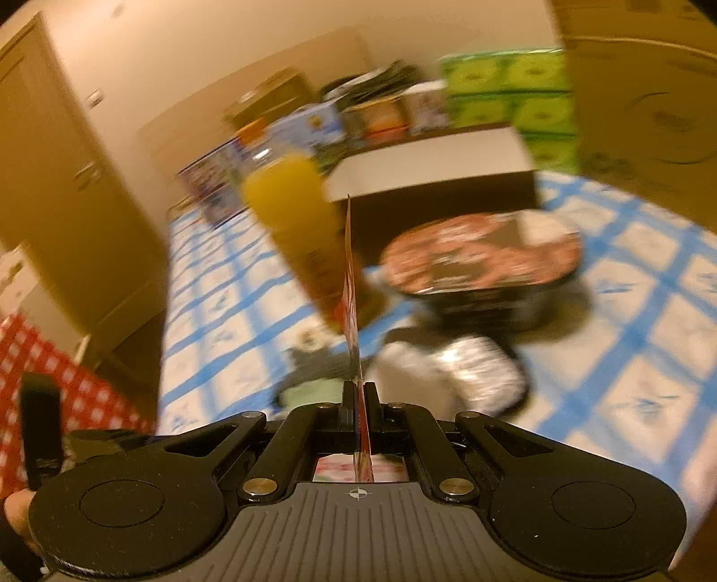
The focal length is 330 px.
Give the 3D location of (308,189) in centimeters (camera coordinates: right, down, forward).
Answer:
(-4.9, -12.2, 32.5)

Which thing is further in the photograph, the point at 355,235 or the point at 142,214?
the point at 142,214

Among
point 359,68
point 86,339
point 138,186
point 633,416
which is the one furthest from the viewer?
point 359,68

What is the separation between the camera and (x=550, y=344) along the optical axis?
0.996ft

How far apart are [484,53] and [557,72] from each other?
0.147 meters

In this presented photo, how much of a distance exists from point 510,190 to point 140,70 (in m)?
1.884

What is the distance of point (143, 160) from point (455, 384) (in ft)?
6.149

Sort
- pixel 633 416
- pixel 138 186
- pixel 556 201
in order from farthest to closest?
pixel 138 186
pixel 556 201
pixel 633 416

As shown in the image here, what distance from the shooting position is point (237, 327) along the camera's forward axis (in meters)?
0.524

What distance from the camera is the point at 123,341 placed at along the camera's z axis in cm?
181.5

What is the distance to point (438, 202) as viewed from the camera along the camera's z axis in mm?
400

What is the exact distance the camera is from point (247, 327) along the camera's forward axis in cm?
51.7

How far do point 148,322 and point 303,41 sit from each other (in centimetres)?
192.7

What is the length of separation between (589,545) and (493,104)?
0.696 metres

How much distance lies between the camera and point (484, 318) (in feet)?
1.055

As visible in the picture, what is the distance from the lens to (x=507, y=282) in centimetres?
27.1

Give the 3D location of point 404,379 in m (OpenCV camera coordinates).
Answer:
(0.041, 0.060, 0.285)

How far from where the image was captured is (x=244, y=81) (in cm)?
139.0

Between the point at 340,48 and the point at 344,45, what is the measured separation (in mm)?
30

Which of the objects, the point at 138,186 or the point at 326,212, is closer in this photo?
the point at 326,212

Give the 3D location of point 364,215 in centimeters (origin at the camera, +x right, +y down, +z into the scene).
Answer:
(0.9, -12.8, 44.2)

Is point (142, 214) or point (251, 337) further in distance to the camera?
point (142, 214)

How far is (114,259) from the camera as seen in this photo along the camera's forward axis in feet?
5.129
